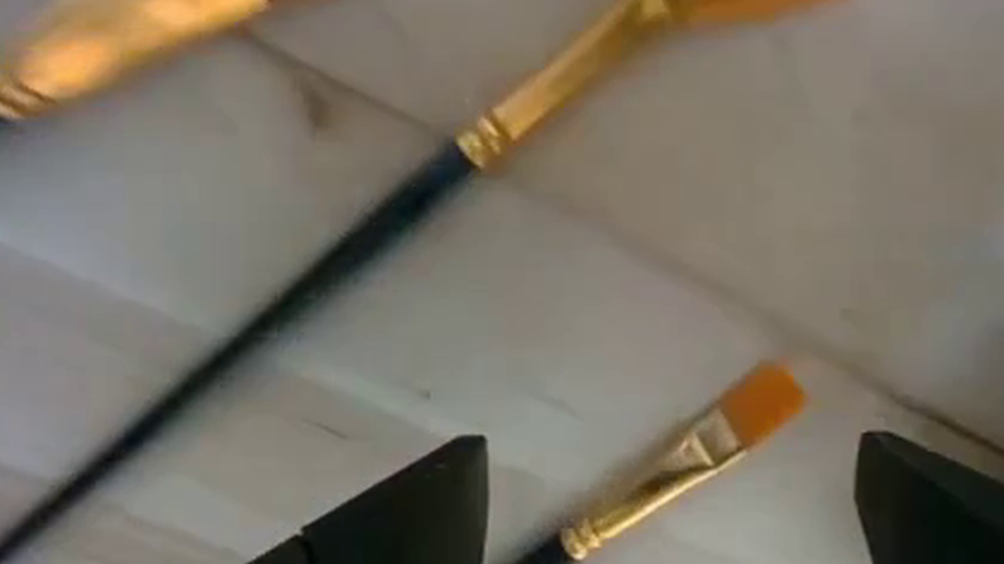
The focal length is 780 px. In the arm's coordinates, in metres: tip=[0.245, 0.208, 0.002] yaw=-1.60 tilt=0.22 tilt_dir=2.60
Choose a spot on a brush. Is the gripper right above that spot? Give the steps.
Brush: pixel (670, 479)
Spot straight below the gripper: (695, 422)
Offset right in the image ≈ -0.003 m
Offset up in the image ≈ -0.011 m
Image right, in the arm's axes = (cos(yaw), sin(yaw)) = (cos(-1.60), sin(-1.60)) = (-0.029, -1.000)
Image up, in the arm's axes = (-sin(yaw), cos(yaw)) = (1.000, -0.029)
Move = offset right × image right + offset up × image up = -0.003 × (-0.029, -1.000) + (-0.011) × (1.000, -0.029) = (-0.011, 0.003) m
New position = tip + move = (0.245, 0.208) + (-0.011, 0.003) = (0.234, 0.211) m
Distance to move = √((-0.011)² + 0.003²) = 0.011 m
Lined up (within 0.02 m)? 0.011 < 0.02, so yes
